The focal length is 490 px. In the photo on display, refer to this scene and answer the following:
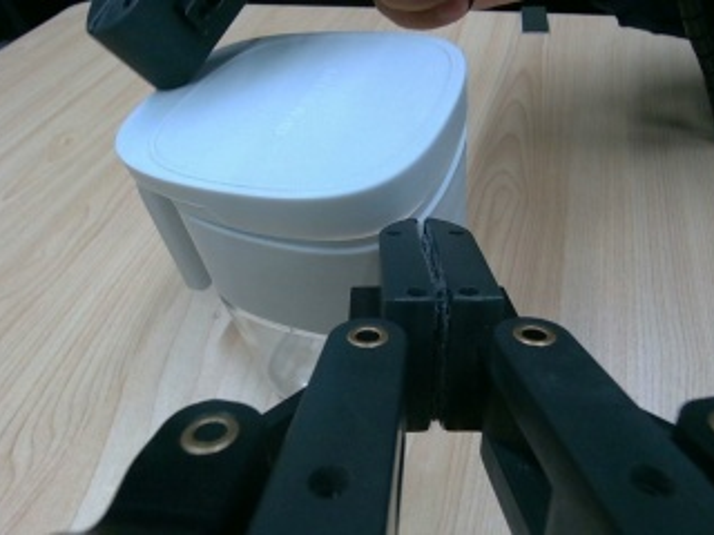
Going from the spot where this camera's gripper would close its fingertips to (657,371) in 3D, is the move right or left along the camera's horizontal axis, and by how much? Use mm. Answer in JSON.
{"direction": "right", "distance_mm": 104}

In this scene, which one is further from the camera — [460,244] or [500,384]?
[460,244]

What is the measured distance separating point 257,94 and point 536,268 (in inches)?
6.11

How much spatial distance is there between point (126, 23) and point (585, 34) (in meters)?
0.370

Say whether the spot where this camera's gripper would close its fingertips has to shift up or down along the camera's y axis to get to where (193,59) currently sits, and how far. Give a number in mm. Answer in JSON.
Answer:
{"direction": "up", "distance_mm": 59}

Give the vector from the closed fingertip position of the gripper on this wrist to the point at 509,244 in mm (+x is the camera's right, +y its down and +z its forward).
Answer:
(61, -14, 130)

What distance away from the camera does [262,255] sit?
0.403ft

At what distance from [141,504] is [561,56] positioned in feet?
1.305

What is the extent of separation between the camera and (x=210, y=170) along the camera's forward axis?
4.50 inches

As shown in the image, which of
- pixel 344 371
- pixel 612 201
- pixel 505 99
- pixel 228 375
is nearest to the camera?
pixel 344 371

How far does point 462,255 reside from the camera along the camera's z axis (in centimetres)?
9.6

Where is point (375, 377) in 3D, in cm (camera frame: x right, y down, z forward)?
(0.3, 1.5, 6.6)

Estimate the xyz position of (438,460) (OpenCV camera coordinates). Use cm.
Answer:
(3.0, 7.2, 17.7)

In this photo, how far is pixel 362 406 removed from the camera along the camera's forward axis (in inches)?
2.40

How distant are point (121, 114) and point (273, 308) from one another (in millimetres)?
307

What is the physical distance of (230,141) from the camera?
0.121 m

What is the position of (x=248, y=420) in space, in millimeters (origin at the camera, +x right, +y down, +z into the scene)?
(-14, 19, 62)

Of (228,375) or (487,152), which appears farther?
(487,152)

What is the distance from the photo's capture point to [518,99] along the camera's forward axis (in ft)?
1.064

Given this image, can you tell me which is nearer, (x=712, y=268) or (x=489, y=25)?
(x=712, y=268)

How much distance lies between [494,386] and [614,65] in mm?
351

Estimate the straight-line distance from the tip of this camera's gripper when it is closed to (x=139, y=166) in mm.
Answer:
74

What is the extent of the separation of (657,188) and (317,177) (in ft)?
0.740

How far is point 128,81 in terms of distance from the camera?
0.407 m

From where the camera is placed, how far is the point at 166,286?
252mm

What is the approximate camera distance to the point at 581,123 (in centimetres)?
29.8

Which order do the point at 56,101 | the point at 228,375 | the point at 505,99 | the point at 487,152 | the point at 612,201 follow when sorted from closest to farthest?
1. the point at 228,375
2. the point at 612,201
3. the point at 487,152
4. the point at 505,99
5. the point at 56,101
